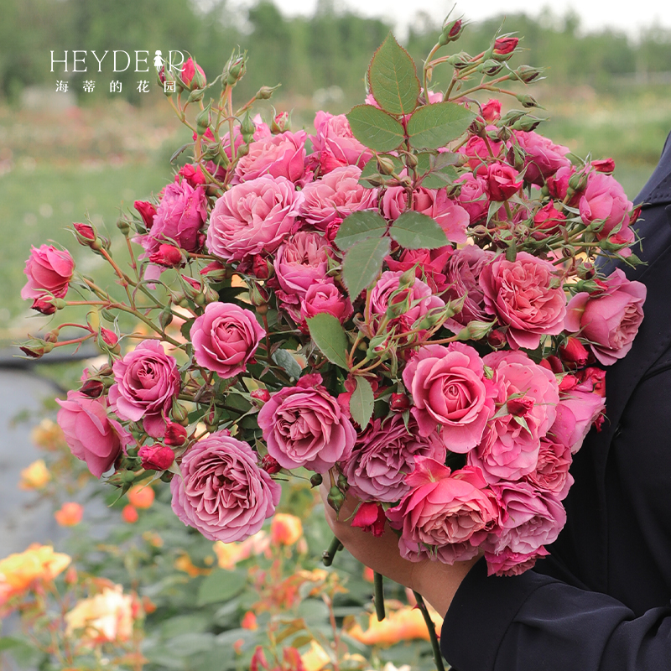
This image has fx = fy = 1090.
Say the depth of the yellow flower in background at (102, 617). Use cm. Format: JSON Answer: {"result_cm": 126.8}
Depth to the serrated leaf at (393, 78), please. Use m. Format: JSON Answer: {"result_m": 0.692}
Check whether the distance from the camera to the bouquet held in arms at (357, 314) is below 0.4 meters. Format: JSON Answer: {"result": false}
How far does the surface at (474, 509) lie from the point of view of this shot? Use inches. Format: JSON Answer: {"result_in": 28.1}
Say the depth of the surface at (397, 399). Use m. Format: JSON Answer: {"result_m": 0.721}
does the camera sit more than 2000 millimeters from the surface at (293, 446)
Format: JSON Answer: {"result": false}
